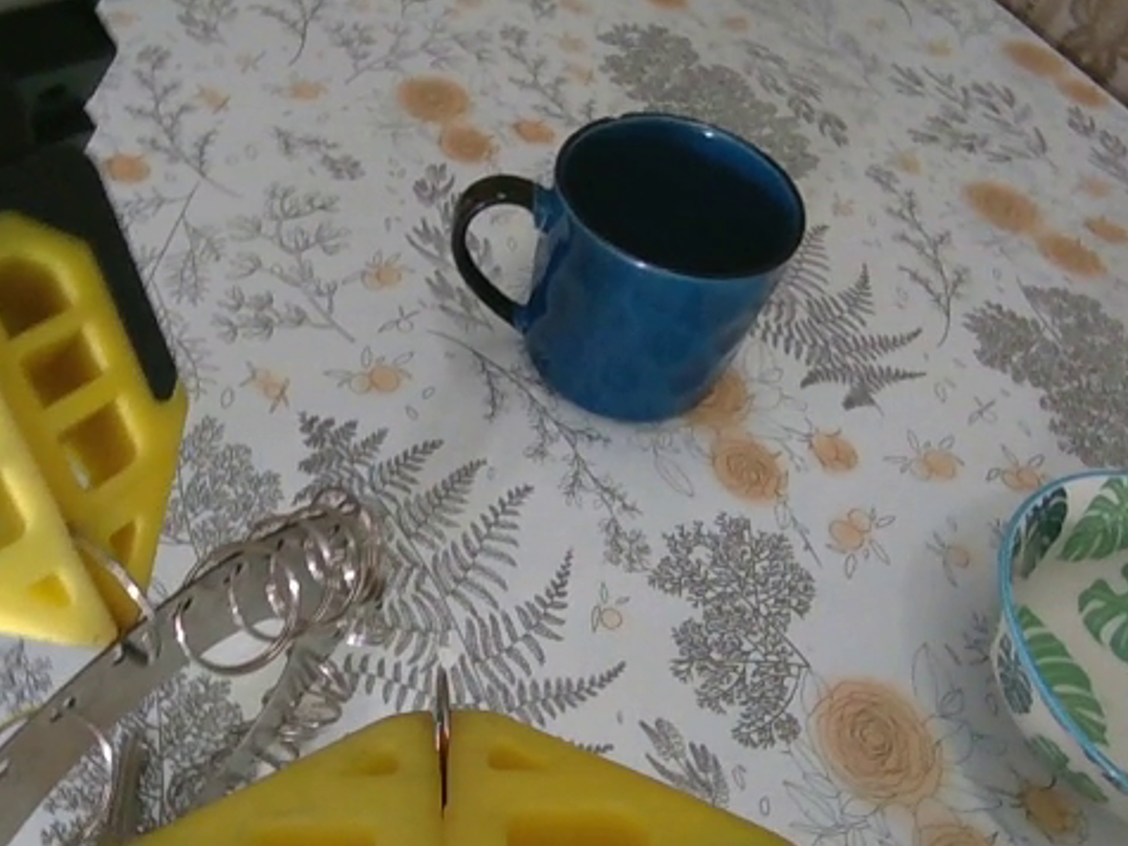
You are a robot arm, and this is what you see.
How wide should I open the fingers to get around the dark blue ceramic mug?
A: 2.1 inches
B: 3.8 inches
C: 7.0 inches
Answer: B
